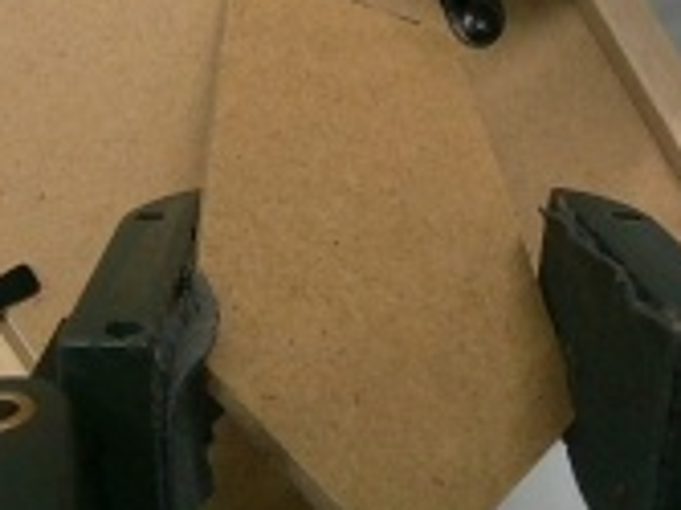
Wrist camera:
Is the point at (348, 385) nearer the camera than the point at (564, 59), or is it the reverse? the point at (348, 385)
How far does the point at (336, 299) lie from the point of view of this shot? 3.4 inches
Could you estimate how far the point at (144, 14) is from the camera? 4.5 inches
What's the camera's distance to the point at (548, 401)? 3.4 inches
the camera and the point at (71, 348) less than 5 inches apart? yes
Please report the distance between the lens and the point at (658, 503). 2.9 inches
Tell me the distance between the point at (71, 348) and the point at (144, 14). 2.4 inches
